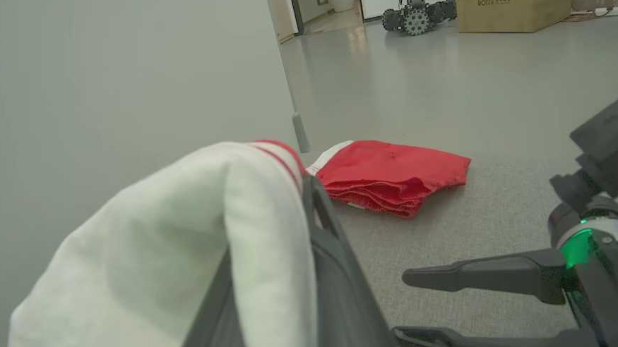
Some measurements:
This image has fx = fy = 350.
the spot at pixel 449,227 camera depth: 42.9 centimetres.
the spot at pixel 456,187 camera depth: 49.8 centimetres.
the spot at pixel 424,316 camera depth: 31.5 centimetres.
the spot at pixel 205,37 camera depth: 80.1 centimetres.
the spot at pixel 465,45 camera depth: 220.4 centimetres.
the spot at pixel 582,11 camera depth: 223.3 centimetres.
